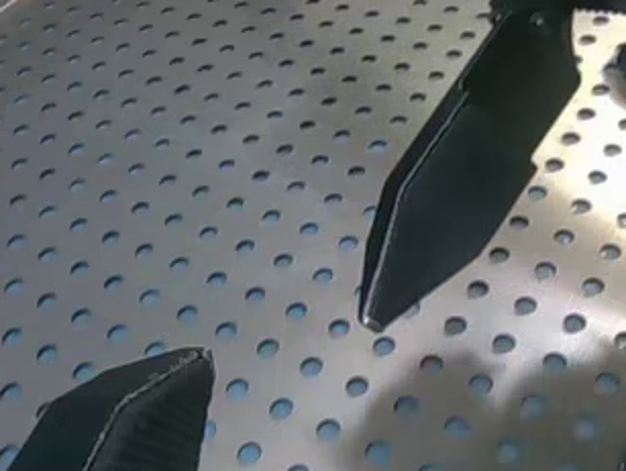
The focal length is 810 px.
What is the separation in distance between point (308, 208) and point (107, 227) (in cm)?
7.0

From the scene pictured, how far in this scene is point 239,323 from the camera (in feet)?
0.802

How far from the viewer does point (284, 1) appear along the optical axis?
1.206 feet

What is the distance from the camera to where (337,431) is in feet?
0.701

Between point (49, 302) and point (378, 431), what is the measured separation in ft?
0.396

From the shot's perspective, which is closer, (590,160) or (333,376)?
(333,376)

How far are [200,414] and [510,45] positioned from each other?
109mm

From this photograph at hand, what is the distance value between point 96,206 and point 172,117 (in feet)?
0.166

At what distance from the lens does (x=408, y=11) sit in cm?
34.8

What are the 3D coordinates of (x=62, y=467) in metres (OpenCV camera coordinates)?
(-0.022, 0.020, 0.071)

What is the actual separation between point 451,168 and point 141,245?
0.137m

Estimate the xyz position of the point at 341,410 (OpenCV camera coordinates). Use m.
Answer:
(0.008, 0.048, 0.216)

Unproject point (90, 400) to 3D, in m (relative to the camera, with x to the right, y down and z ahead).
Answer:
(-0.022, 0.017, 0.082)

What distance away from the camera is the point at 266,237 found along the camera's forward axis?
267 millimetres

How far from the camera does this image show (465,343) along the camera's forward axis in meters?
0.224

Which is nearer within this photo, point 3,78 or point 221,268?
point 221,268

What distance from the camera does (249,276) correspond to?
257 millimetres

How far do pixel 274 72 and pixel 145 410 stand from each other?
262mm

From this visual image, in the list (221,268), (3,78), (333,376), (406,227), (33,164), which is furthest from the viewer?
(3,78)

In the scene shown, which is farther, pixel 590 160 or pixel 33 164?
pixel 33 164

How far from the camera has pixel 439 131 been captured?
17.0 cm

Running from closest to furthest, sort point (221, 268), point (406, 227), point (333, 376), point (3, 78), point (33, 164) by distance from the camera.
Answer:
point (406, 227) < point (333, 376) < point (221, 268) < point (33, 164) < point (3, 78)

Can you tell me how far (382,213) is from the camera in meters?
0.172
